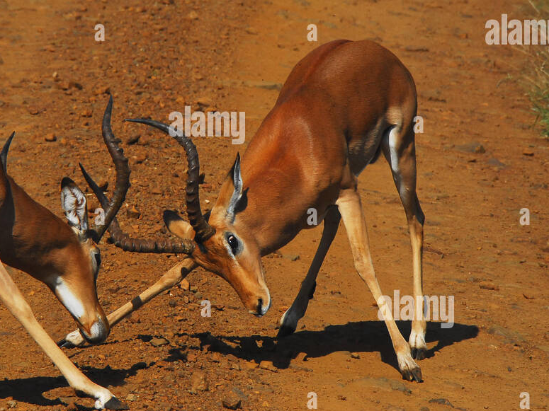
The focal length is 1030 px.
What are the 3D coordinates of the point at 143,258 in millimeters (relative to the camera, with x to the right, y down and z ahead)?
(-961, 391, 7557)

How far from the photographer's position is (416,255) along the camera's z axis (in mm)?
7283

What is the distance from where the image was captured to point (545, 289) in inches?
315

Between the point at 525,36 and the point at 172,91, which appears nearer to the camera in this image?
the point at 172,91

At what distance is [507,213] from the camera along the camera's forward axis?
30.2 ft

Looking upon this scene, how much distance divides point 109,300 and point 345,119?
1967 millimetres

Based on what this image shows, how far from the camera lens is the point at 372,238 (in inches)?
334

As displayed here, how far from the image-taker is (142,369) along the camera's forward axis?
615 cm

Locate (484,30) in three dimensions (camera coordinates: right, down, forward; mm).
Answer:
(2678, -2241, 13319)

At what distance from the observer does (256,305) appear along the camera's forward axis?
5.87m

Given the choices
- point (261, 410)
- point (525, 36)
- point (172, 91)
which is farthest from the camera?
point (525, 36)

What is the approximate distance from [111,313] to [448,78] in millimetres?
6527

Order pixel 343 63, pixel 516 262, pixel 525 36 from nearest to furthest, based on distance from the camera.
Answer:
pixel 343 63, pixel 516 262, pixel 525 36

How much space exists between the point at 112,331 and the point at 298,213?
4.81ft

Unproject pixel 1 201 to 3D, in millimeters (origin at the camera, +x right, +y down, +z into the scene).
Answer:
(-1529, -22, 5714)

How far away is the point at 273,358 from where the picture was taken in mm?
6600

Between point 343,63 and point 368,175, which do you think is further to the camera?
point 368,175

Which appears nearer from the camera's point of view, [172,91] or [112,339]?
[112,339]

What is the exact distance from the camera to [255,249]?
6086 mm

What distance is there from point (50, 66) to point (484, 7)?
6.24 metres

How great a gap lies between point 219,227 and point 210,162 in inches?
120

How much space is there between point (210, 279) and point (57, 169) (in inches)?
75.7

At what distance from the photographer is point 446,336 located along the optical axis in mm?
7263
